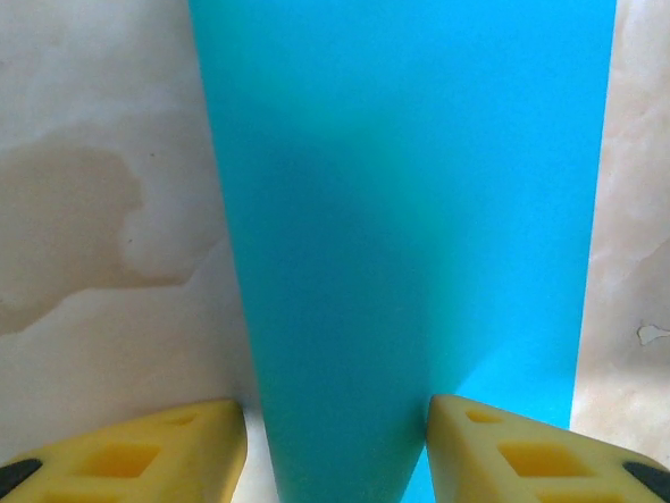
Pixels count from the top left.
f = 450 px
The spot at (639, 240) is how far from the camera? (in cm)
12.1 cm
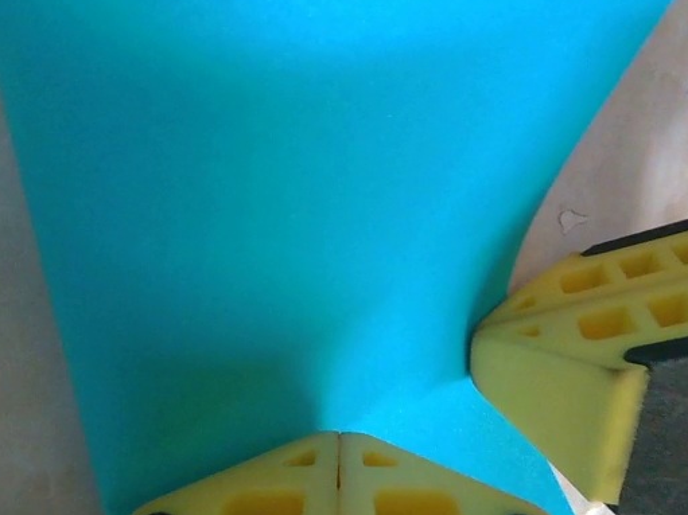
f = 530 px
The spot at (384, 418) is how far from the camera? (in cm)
10.5 cm
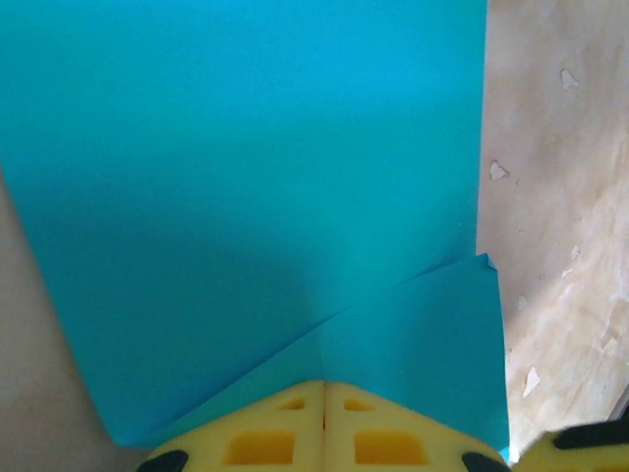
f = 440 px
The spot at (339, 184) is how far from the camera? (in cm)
8.8 cm
